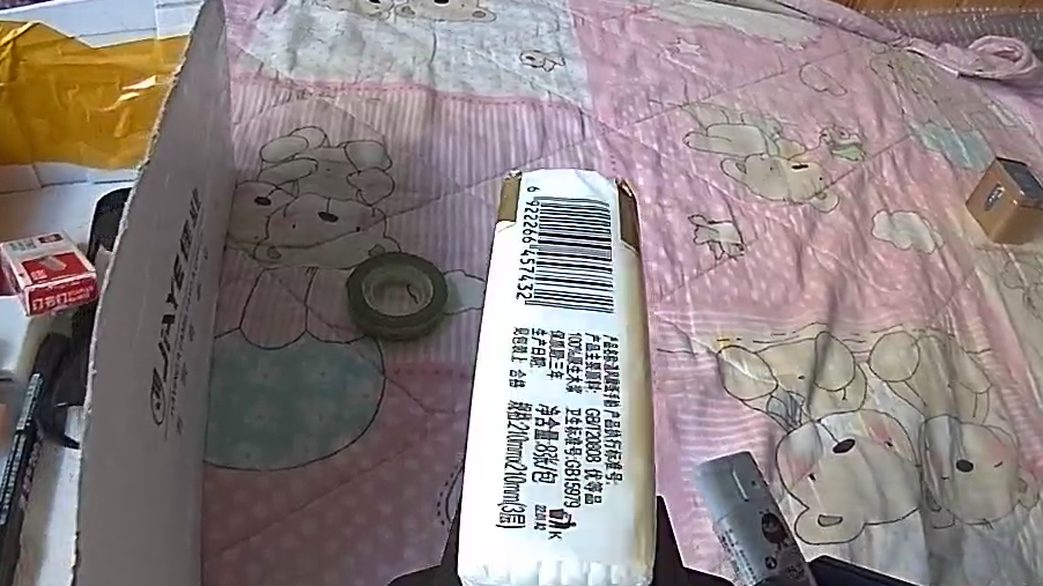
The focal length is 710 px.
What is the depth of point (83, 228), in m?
0.324
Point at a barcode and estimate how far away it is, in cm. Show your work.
Location: (569, 244)
Opposite edges: (531, 253), (612, 256)
Apparent span = √((612 - 531)² + (256 - 253)²) = 81 px
Actual span ≈ 1.2 cm
Depth = focal length · actual span / apparent span = 710 · 1.2 / 81 = 10.5 cm
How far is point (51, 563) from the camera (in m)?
0.221
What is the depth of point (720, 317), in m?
0.370
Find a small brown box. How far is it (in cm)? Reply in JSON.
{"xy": [1006, 202], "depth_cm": 46.9}
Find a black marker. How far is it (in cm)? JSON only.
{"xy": [16, 479], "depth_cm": 22.6}
